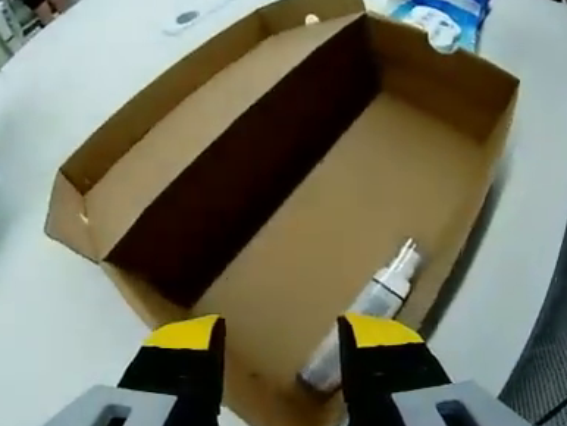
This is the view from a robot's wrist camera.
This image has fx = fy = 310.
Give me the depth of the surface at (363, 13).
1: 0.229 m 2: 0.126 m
1
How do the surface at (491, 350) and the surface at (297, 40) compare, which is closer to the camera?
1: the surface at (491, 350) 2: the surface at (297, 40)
1
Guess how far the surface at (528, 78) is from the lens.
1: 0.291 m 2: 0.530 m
1
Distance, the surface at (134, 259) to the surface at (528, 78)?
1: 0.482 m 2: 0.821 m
1
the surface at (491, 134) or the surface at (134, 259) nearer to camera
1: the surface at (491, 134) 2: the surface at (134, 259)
2
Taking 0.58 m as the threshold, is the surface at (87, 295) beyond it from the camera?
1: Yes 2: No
2
